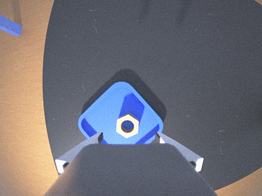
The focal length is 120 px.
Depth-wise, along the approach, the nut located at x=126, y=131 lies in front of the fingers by 3 in.
